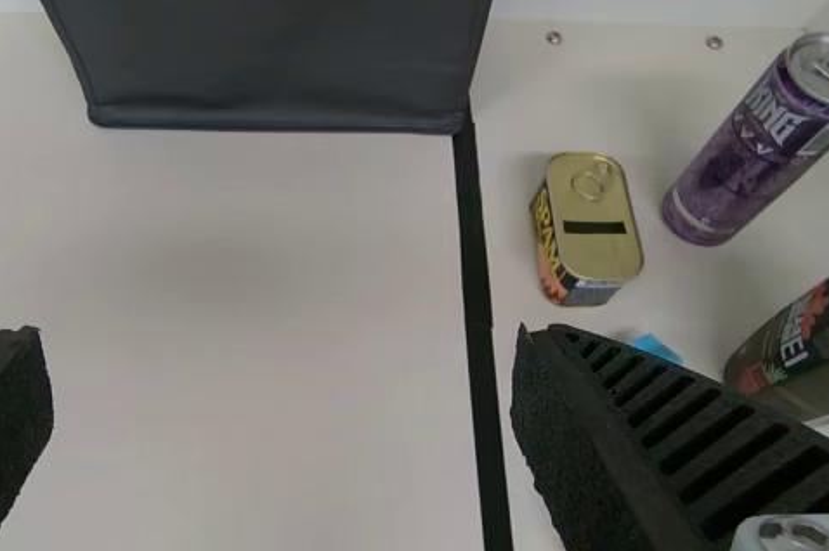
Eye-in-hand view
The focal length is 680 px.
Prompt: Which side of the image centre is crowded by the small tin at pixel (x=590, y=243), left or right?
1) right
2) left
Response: 1) right

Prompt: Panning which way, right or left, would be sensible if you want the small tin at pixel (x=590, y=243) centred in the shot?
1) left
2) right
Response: 2) right

